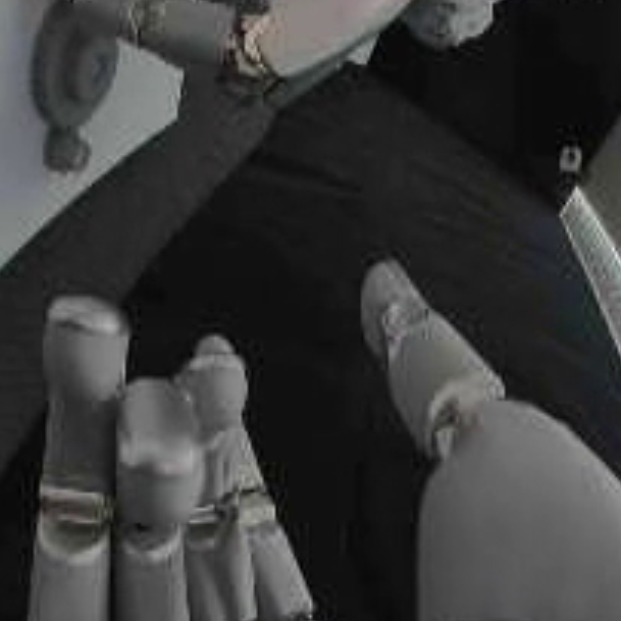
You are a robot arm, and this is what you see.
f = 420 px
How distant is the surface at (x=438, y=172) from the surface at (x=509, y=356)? 3 feet
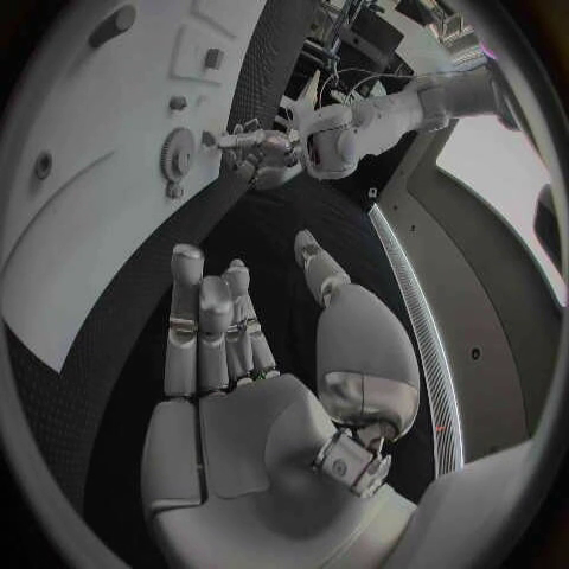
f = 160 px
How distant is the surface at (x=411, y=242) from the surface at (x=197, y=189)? 7 feet
